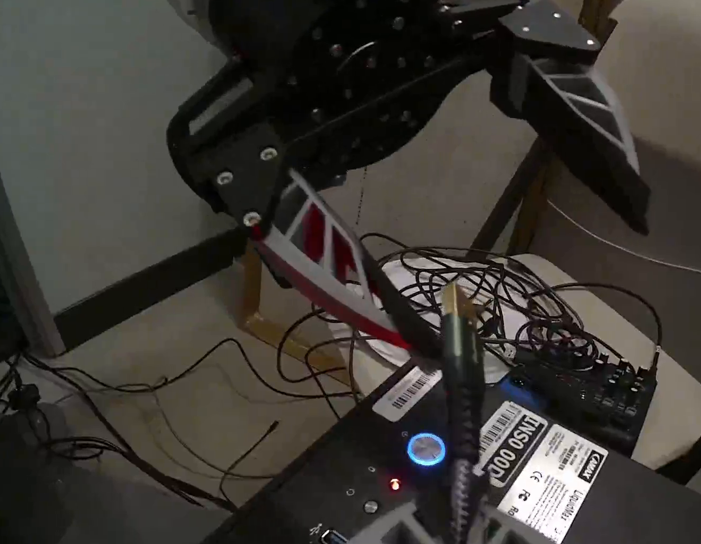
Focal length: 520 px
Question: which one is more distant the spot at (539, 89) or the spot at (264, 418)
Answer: The spot at (264, 418)

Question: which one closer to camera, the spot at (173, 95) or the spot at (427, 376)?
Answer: The spot at (427, 376)

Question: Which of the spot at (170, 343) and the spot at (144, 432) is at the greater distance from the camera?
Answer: The spot at (170, 343)

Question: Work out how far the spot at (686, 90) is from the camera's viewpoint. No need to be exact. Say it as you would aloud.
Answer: Twenty-four inches

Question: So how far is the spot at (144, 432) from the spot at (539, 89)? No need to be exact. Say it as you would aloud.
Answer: Forty-four inches

